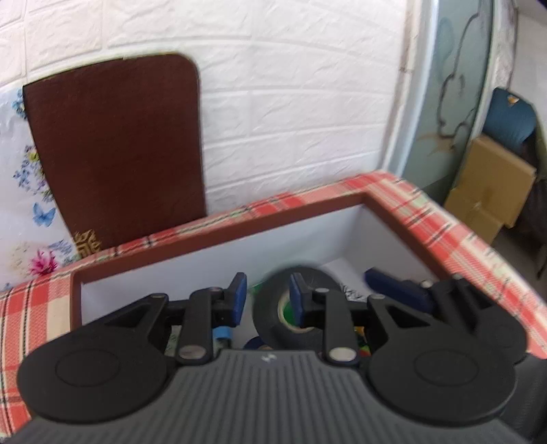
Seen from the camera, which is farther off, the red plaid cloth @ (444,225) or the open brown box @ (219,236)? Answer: Farther: the red plaid cloth
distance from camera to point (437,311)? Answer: The depth is 4.9 inches.
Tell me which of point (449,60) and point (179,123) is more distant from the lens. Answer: That's point (449,60).
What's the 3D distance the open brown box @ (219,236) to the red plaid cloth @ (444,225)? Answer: Close to 16.3 inches.
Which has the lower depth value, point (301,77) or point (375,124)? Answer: That's point (301,77).
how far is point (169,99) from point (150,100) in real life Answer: My estimate is 0.9 inches.
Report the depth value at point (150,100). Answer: I'd say 9.7 inches.
